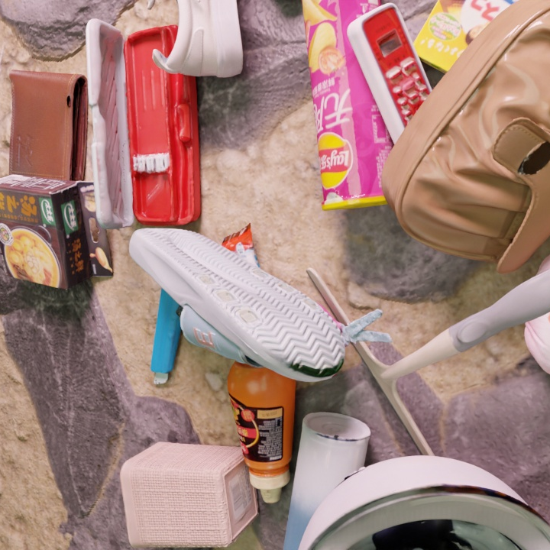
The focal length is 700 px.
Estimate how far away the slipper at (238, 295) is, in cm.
64.2
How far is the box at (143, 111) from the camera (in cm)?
69.5
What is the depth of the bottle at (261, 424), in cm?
69.0
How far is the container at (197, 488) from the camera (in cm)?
71.9
